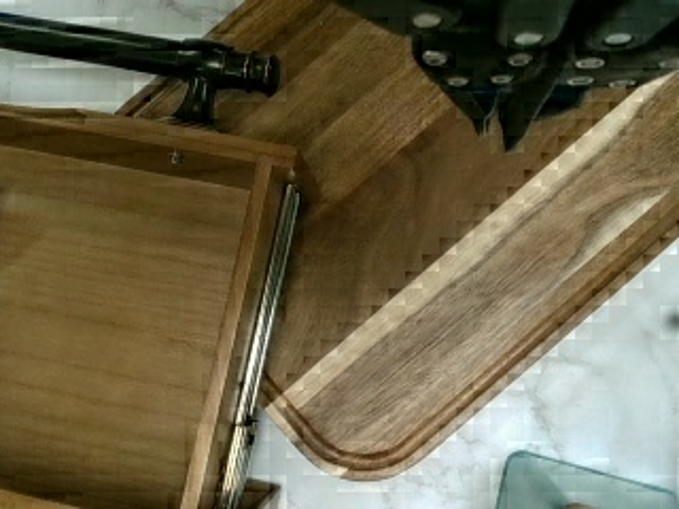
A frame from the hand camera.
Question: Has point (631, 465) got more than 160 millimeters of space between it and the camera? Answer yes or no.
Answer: yes

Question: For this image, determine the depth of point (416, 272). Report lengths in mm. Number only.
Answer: 427

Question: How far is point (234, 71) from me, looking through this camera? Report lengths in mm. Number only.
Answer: 384

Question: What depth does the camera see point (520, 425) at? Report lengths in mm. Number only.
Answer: 419

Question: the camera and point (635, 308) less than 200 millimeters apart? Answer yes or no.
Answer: no

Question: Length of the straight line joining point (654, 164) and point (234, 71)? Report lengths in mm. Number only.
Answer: 274

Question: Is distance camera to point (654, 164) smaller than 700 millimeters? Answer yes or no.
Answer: yes

